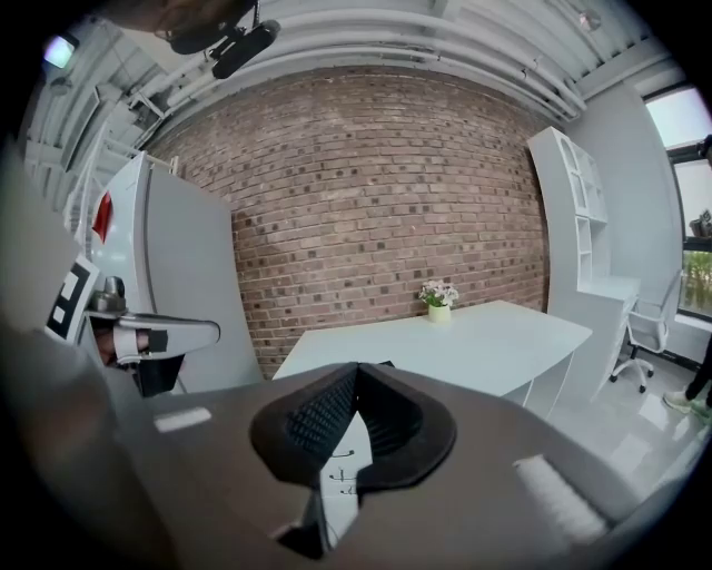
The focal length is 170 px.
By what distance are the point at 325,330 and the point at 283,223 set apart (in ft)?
2.00

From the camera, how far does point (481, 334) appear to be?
561mm

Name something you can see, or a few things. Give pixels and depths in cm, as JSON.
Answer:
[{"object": "table", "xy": [480, 335], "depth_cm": 55.9}, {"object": "small flower pot", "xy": [438, 301], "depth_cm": 74.2}]

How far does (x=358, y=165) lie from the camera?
2.595ft

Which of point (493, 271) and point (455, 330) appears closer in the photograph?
point (455, 330)

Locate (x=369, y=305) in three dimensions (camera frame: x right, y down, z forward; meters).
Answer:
(0.060, 0.132, 0.884)

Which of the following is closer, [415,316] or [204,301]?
[204,301]

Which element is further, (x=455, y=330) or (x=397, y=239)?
(x=397, y=239)

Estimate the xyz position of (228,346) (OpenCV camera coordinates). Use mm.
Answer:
(-599, 304, 630)

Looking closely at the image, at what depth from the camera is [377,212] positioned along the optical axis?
827 millimetres

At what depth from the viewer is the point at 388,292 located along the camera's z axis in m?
0.88

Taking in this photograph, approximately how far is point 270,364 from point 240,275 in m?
0.57

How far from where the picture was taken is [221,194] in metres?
0.78

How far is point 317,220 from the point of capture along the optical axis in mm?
822

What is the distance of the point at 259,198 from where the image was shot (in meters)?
0.79

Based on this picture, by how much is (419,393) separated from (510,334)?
0.73 meters

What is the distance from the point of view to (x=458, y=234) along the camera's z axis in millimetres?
853

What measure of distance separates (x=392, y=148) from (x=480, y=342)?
1030 millimetres
